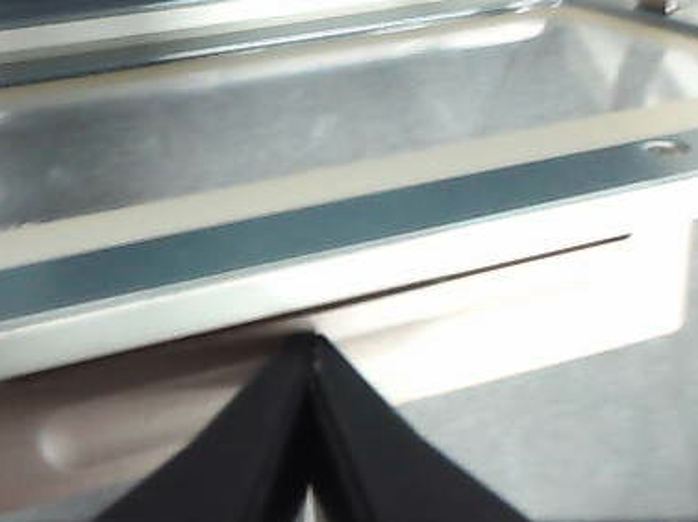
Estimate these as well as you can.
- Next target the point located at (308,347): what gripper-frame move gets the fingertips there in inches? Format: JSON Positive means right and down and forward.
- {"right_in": 0.0, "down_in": -0.2, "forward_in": 0.2}
